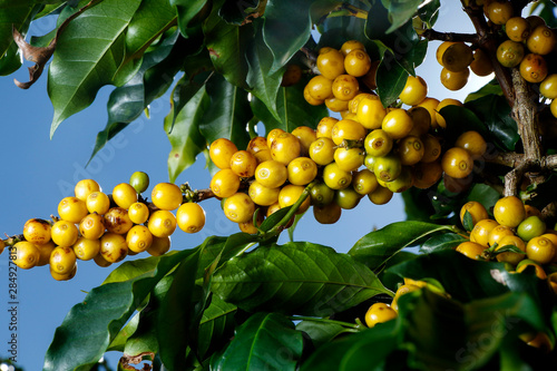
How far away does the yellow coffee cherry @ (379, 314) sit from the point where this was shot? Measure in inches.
about 14.8 in
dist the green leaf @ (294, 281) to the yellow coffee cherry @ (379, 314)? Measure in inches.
about 2.0 in
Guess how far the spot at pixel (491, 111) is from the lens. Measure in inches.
about 19.6 in
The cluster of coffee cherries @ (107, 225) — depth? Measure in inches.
about 18.0 in
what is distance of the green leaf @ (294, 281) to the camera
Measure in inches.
about 16.2 in
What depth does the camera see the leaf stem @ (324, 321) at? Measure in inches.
about 16.3 in
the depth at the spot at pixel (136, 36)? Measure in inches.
about 17.7 in
